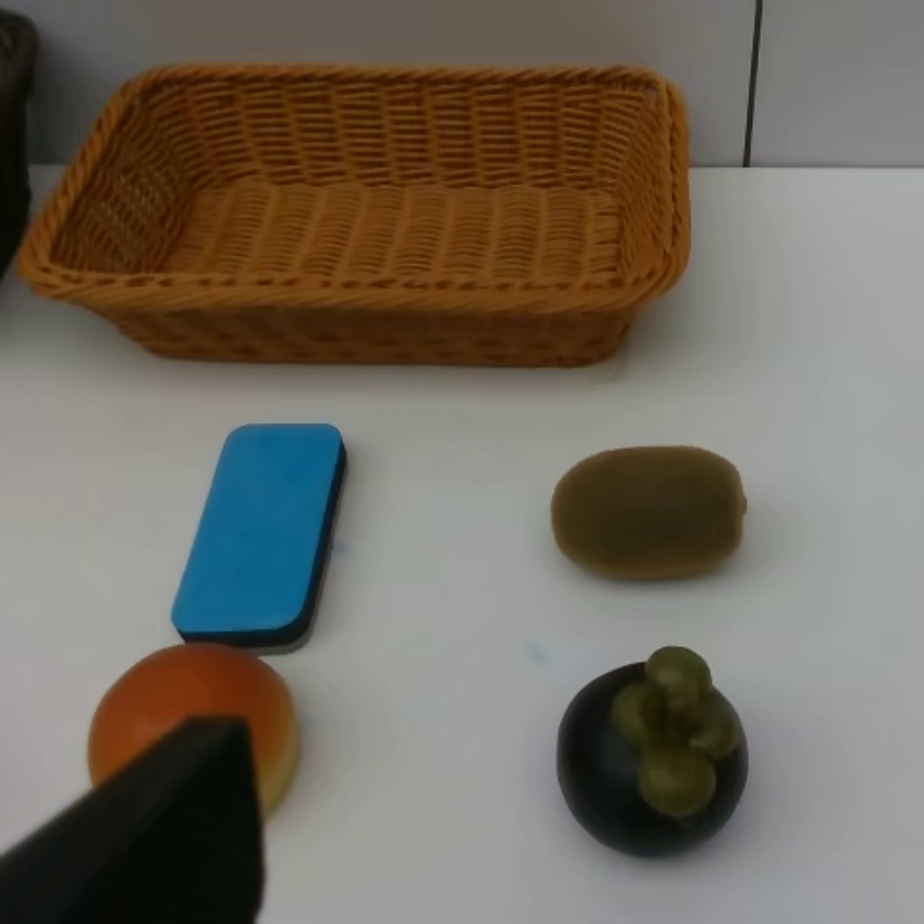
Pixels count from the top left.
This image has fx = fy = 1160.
[INFO] end effector approach distance the kiwi at 645,511: 313 mm
[INFO] jaw tip to the mangosteen at 649,759 distance: 250 mm
